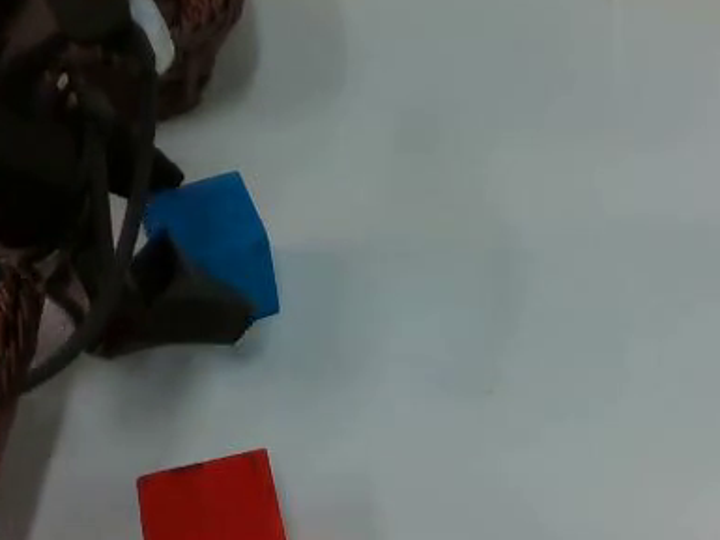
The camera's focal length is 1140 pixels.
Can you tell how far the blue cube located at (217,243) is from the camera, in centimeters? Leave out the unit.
48.8

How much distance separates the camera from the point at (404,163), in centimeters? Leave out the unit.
59.9

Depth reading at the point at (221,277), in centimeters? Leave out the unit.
49.6

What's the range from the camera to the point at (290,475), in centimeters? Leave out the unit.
46.4

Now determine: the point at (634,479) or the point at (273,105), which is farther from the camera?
point at (273,105)

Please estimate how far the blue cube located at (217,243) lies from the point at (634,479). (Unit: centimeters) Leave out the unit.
19.9

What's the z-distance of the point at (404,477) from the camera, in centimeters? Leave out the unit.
46.0

